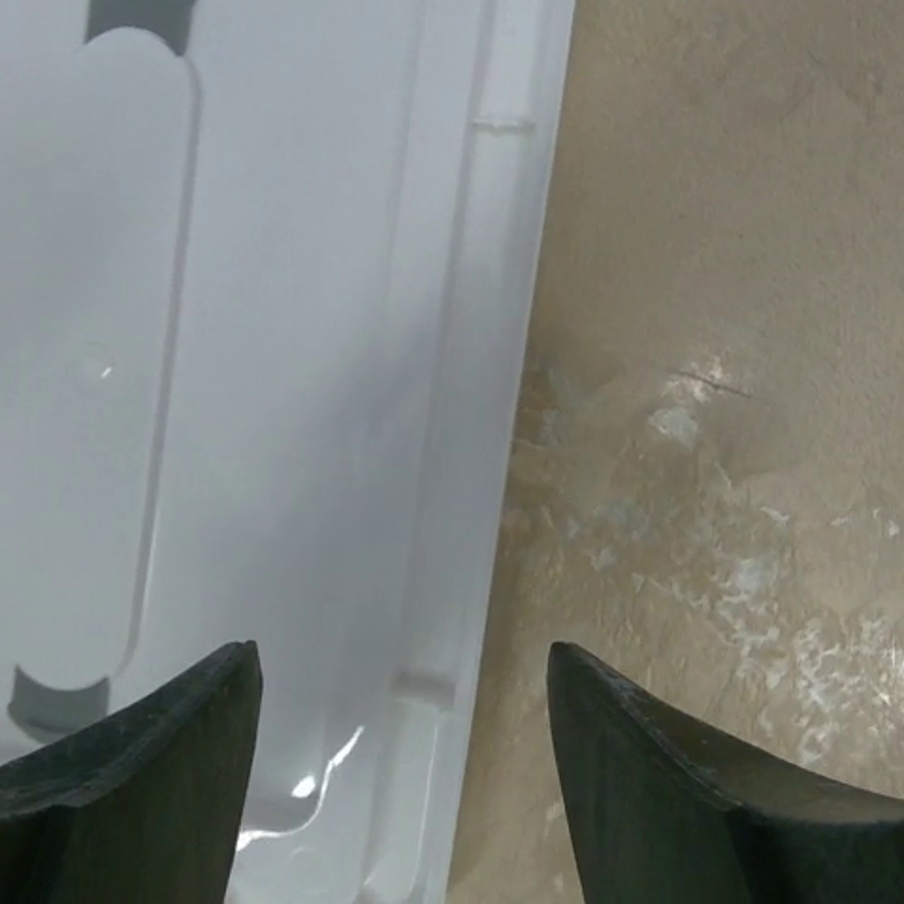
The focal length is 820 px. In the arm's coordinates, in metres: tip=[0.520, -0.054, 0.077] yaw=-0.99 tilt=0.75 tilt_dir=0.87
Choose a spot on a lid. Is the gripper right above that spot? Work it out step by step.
Lid: pixel (117, 272)
Spot straight below the gripper: (449, 613)
Gap right in the picture ≈ -0.086 m
Gap up in the picture ≈ 0.083 m
Picture right, in the arm's axes = (cos(yaw), sin(yaw)) = (cos(-0.99), sin(-0.99)) = (0.549, -0.836)
Picture up, in the arm's axes = (-sin(yaw), cos(yaw)) = (0.836, 0.549)
Move = gap right × picture right + gap up × picture up = -0.086 × (0.549, -0.836) + 0.083 × (0.836, 0.549) = (0.022, 0.117) m
New position = tip + move = (0.520, -0.054) + (0.022, 0.117) = (0.542, 0.063) m
Length of the move = √(0.022² + 0.117²) = 0.119 m
Lined up (within 0.02 m)? 0.119 ≥ 0.02, so no
